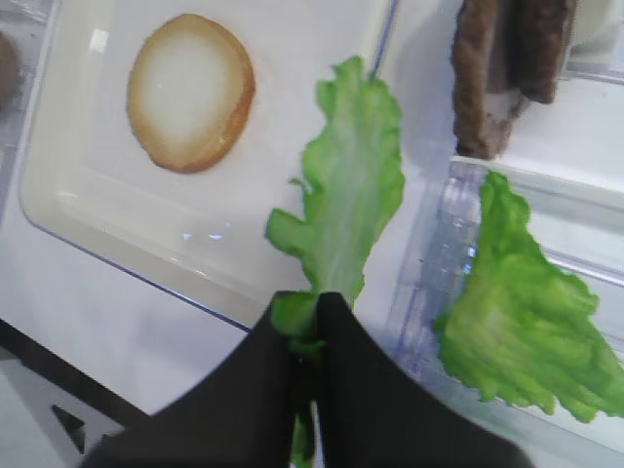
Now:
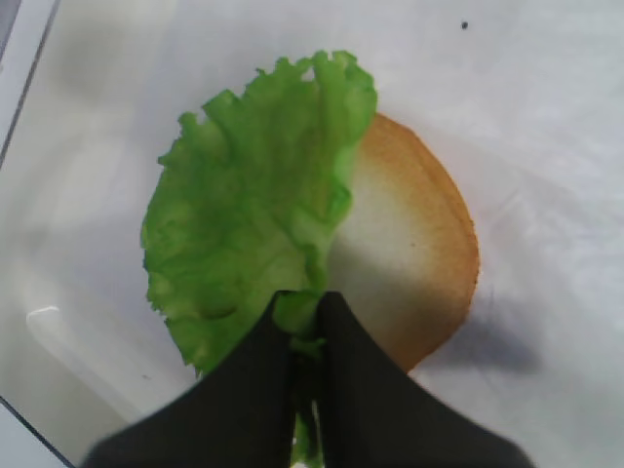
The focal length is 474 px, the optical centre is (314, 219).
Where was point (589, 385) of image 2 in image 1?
[315, 113]
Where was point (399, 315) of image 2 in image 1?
[222, 100]
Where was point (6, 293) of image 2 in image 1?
[47, 184]
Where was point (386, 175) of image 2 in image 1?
[207, 40]
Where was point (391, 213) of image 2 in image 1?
[211, 55]
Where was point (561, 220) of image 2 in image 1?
[289, 43]
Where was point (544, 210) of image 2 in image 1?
[282, 41]
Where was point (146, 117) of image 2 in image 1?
[111, 67]
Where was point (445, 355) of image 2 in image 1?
[257, 127]
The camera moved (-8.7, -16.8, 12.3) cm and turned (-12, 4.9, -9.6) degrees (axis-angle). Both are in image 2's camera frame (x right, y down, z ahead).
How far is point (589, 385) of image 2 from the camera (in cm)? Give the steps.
Match in image 1: (315, 113)
Lens distortion: small
With the camera's turn undone = (315, 113) rotated by (12, -4.9, 9.6) degrees = (301, 0)
Shift in y = 0 − 385 = -385 px
Pixels from centre = 0 − 219 = -219 px
Depth = (focal length × move down − pixels from centre × move ahead) / shift = (474 × (-16.8) − (-219) × 12.3) / (-385) = (-7963.2 − (-2693.7)) / (-385) = -5269.5 / (-385) = 13.7 cm
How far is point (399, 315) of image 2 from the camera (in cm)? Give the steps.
Match in image 1: (222, 100)
Lens distortion: small
With the camera's turn undone = (222, 100) rotated by (12, -4.9, 9.6) degrees = (202, -36)
Shift in y = -36 − 315 = -351 px
Pixels from centre = -36 − 219 = -255 px
Depth = (focal length × move down − pixels from centre × move ahead) / shift = (474 × (-16.8) − (-255) × 12.3) / (-351) = (-7963.2 − (-3136.5)) / (-351) = -4826.7 / (-351) = 13.8 cm
